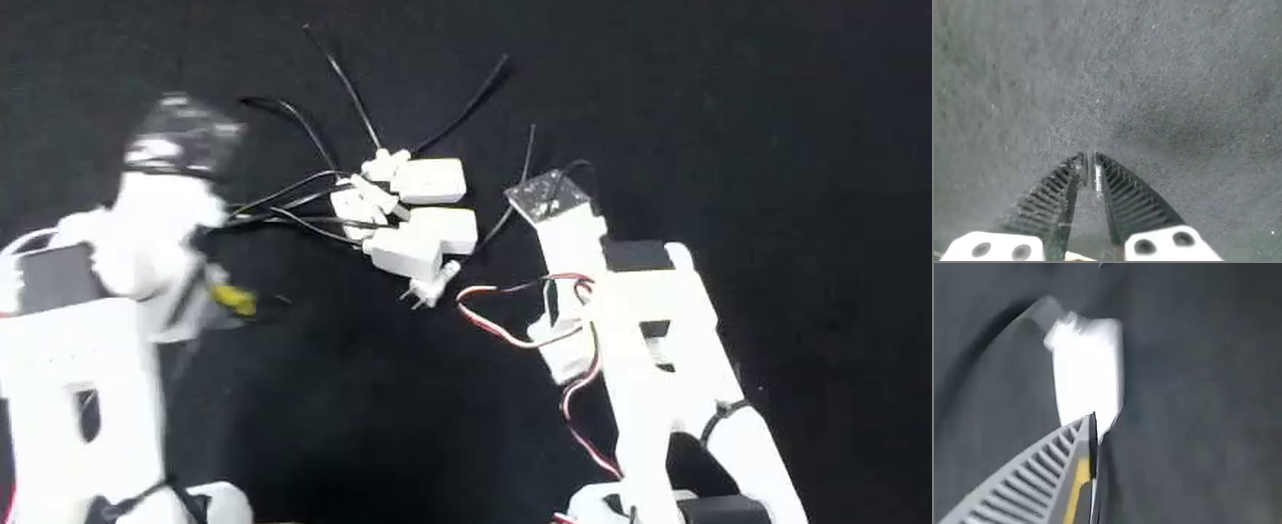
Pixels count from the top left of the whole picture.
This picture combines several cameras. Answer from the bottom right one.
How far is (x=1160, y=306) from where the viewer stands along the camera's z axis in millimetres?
215

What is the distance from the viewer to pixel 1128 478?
237mm

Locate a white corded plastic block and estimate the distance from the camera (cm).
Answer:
(1087, 373), 23.1 cm

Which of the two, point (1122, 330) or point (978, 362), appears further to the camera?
point (978, 362)

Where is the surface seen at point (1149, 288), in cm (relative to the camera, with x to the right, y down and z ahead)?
(2.2, -5.5, 21.5)

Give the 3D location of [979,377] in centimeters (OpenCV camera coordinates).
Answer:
(-7.9, -1.0, 25.4)

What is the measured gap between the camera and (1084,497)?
247mm

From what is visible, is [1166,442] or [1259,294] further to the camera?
[1166,442]

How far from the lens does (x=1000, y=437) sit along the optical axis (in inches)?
10.11

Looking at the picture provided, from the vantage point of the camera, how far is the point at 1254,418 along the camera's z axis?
21.2 centimetres

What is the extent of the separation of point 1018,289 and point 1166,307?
3.41 inches

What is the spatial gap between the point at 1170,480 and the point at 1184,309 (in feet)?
0.31

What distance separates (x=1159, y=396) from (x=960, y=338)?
12.6cm

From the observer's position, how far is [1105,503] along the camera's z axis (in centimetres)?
24.4

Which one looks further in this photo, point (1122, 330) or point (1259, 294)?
point (1122, 330)

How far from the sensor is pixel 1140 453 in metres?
0.23

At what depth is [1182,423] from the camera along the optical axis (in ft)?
0.73

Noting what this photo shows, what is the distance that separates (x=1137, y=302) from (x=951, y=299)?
0.12 meters
